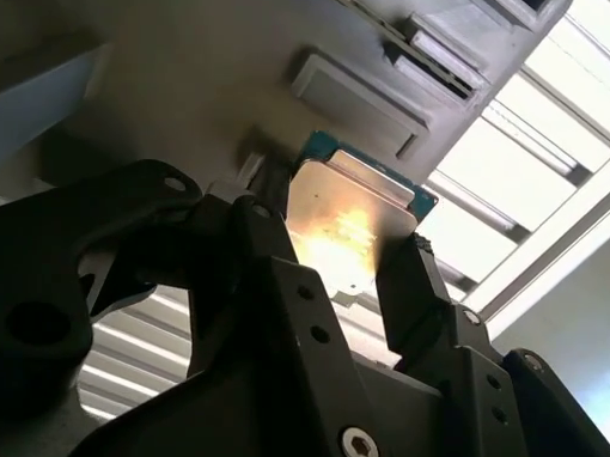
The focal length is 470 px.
what's the real distance the spot at [89, 154] to the cpu at pixel [347, 221]
Use centimeters. -> They're about 13.6 cm apart.
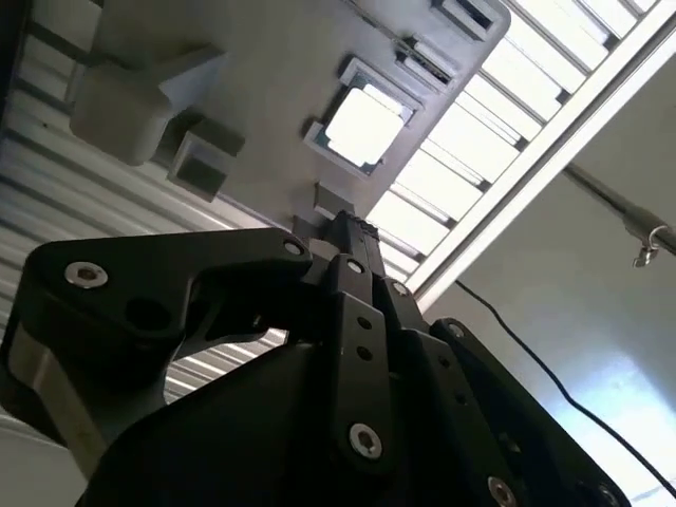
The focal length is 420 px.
what's the real distance the spot at [19, 154] to the cpu at pixel [365, 127]
Use centimeters. -> They're about 25.7 cm apart.
